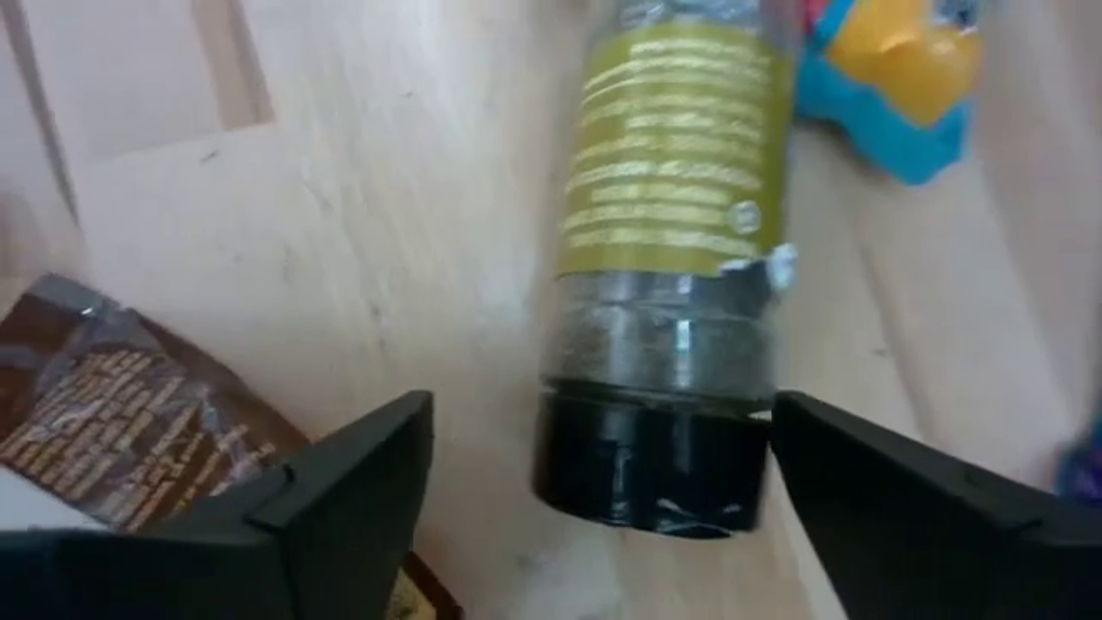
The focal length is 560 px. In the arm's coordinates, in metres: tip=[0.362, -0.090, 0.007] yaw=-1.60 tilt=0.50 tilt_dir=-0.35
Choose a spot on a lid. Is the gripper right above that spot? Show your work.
Lid: at (651, 467)
Going straight down, the gripper lands at: (607, 412)
Offset right in the image: about 0.002 m
Offset up in the image: about -0.008 m
Image right, in the arm's axes = (cos(yaw), sin(yaw)) = (cos(-1.60), sin(-1.60)) = (-0.029, -1.000)
Image up, in the arm's axes = (-sin(yaw), cos(yaw)) = (1.000, -0.029)
Move = offset right * image right + offset up * image up = 0.002 * (-0.029, -1.000) + (-0.008) * (1.000, -0.029) = (-0.008, -0.002) m
New position = tip + move = (0.362, -0.090) + (-0.008, -0.002) = (0.354, -0.092) m
Distance to move = sqrt((-0.008)^2 + (-0.002)^2) = 0.008 m
Lined up (within 0.02 m)? 0.008 < 0.02, so yes
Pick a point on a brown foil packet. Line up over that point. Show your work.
Brown foil packet: at (140, 429)
Going straight down, the gripper lands at: (607, 412)
Offset right in the image: about -0.088 m
Offset up in the image: about -0.003 m
Image right, in the arm's axes = (cos(yaw), sin(yaw)) = (cos(-1.60), sin(-1.60)) = (-0.029, -1.000)
Image up, in the arm's axes = (-sin(yaw), cos(yaw)) = (1.000, -0.029)
Move = offset right * image right + offset up * image up = -0.088 * (-0.029, -1.000) + (-0.003) * (1.000, -0.029) = (0.000, 0.088) m
New position = tip + move = (0.362, -0.090) + (0.000, 0.088) = (0.362, -0.002) m
Distance to move = sqrt(0.000^2 + 0.088^2) = 0.088 m
Lined up before moving (within 0.02 m)? 0.088 >= 0.02, so no
